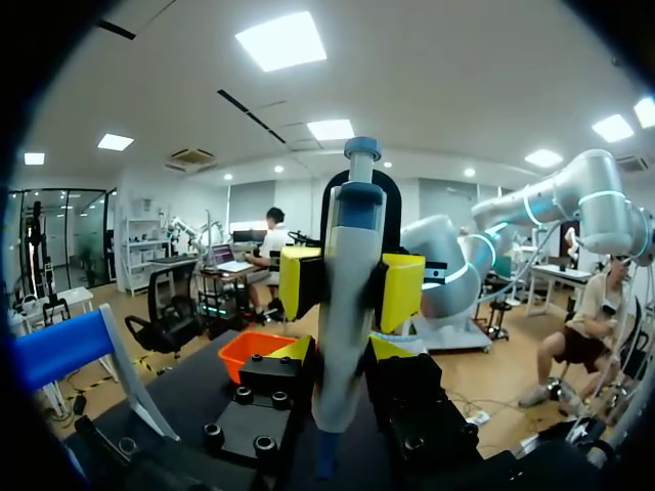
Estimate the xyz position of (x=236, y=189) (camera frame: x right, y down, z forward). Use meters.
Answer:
(-3.012, -1.966, 5.783)

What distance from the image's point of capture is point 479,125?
6.765 feet

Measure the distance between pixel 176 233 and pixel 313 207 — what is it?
3.481 metres

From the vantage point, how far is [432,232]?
29.8 centimetres

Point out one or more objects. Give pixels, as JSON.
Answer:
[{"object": "upright pipette", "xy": [347, 231]}]

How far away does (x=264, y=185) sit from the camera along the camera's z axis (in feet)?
18.294

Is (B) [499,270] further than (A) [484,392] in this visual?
Yes

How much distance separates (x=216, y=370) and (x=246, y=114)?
9.140 feet

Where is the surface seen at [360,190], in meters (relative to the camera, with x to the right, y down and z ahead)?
(0.009, -0.025, 0.082)

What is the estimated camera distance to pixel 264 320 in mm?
2534

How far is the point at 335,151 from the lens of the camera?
3580 mm

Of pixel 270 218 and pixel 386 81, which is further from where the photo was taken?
pixel 270 218

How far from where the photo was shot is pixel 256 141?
10.081 ft

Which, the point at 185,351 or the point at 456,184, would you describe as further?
the point at 456,184

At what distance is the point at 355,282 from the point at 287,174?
5.404 meters

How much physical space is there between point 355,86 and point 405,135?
145.6cm

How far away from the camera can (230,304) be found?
7.919 feet

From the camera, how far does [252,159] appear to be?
3.749 meters
